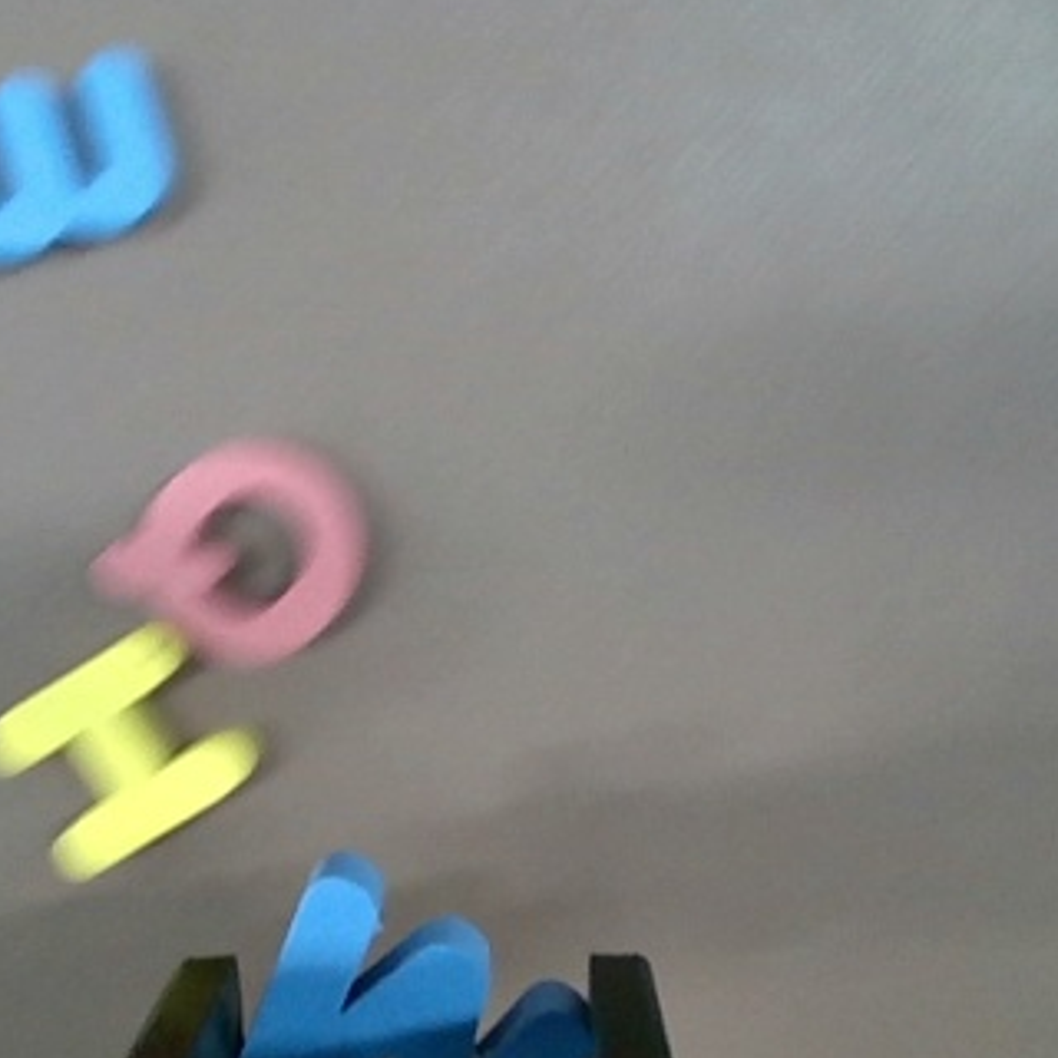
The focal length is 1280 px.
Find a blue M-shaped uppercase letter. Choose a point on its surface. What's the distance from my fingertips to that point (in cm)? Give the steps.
Where the fingertips would meet: at (412, 1013), depth ≈ 16.4 cm
Blue M-shaped uppercase letter: at (51, 186), depth ≈ 18.5 cm
Ahead = object depth − fingertip depth = 18.5 − 16.4 = 2.1 cm
Right of the fingertips ≈ -5.4 cm
Down from the fingertips ≈ -11.2 cm
Total distance = √(ahead² + right² + down²) = √(2.1² + (-5.4)² + (-11.2)²) = 12.6 cm
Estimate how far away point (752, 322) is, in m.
0.202
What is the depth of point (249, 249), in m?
0.196
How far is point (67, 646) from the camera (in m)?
0.203
